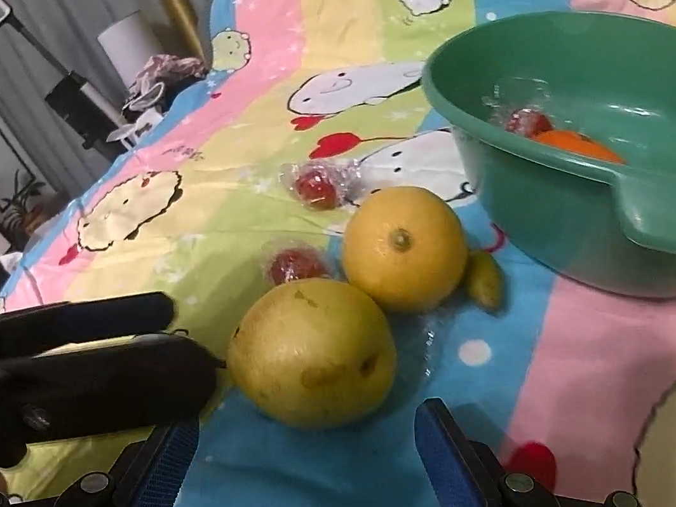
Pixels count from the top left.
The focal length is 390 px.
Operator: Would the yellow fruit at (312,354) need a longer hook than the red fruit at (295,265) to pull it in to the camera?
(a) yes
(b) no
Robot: b
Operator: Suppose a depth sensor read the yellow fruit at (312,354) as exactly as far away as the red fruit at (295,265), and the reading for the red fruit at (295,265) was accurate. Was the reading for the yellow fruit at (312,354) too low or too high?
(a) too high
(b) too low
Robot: a
